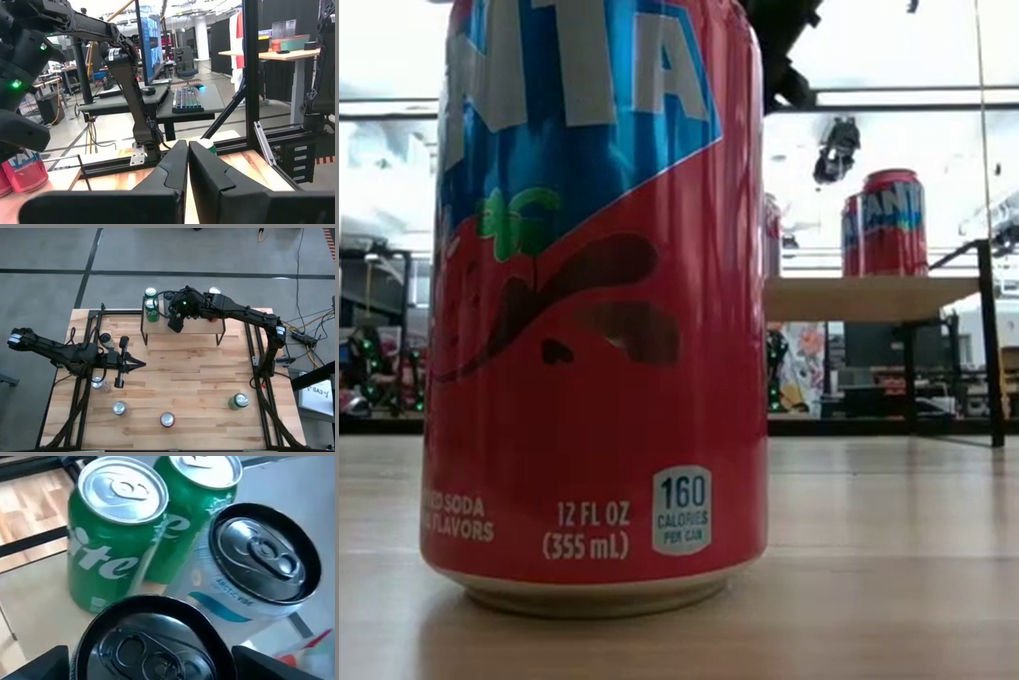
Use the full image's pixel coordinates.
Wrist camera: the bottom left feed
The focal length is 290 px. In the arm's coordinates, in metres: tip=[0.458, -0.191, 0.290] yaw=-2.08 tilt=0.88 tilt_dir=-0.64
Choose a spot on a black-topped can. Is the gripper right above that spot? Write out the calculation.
Black-topped can: at (154, 677)
Where the gripper would land: (158, 660)
Offset right in the picture ≈ -0.005 m
Offset up in the picture ≈ -0.011 m
Picture right, in the arm's axes = (cos(yaw), sin(yaw)) = (cos(-2.08), sin(-2.08)) = (-0.487, -0.873)
Picture up, in the arm's axes = (-sin(yaw), cos(yaw)) = (0.873, -0.487)
Move = offset right × picture right + offset up × picture up = -0.005 × (-0.487, -0.873) + (-0.011) × (0.873, -0.487) = (-0.007, 0.010) m
Target = tip + move = (0.458, -0.191) + (-0.007, 0.010) = (0.451, -0.181) m
Distance to move = √((-0.007)² + 0.010²) = 0.012 m
Lined up (within 0.02 m)? 0.012 < 0.02, so yes
